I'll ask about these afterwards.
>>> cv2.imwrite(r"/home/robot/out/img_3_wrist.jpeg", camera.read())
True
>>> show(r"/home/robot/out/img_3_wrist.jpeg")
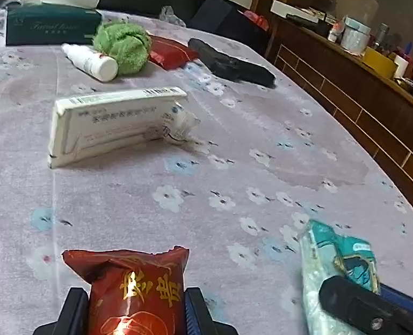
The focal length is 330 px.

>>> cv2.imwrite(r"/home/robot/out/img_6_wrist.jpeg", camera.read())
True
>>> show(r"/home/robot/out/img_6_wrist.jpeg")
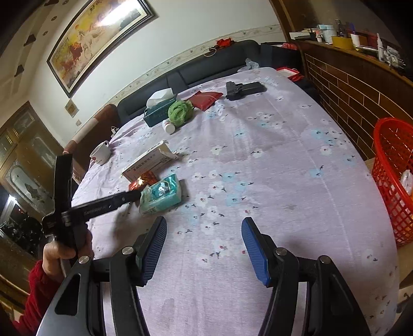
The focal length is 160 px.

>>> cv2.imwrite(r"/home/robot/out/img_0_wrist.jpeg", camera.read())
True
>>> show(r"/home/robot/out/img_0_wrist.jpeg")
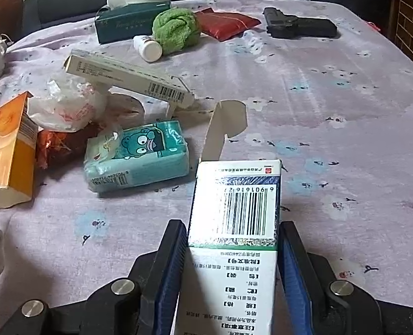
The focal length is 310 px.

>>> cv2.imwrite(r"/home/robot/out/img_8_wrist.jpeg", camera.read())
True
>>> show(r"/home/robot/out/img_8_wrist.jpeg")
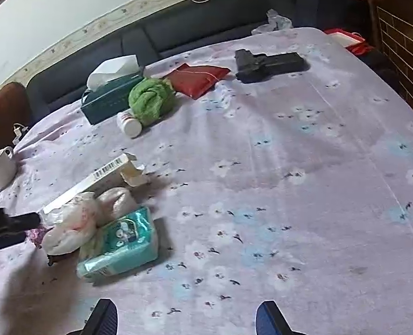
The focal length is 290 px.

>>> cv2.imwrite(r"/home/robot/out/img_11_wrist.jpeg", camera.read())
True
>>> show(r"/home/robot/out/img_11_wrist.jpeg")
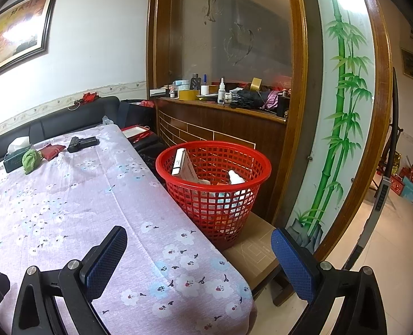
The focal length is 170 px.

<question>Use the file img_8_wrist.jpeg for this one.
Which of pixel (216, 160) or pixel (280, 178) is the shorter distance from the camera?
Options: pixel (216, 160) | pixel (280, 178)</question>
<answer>pixel (280, 178)</answer>
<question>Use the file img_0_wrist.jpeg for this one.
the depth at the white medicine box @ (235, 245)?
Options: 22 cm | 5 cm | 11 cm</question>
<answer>11 cm</answer>
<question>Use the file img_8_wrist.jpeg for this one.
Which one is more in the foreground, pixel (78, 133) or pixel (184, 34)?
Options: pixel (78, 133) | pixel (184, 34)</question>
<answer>pixel (78, 133)</answer>
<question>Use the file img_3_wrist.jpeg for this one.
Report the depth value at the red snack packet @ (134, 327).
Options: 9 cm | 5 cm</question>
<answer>9 cm</answer>
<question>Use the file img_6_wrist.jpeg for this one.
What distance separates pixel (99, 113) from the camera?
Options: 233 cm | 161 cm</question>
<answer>161 cm</answer>
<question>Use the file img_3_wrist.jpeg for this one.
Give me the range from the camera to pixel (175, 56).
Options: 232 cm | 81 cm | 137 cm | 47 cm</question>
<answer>47 cm</answer>
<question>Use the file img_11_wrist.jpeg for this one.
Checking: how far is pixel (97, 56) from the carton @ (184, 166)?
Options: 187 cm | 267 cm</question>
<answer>187 cm</answer>
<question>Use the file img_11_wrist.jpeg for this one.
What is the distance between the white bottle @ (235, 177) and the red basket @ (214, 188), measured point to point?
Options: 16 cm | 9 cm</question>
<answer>16 cm</answer>
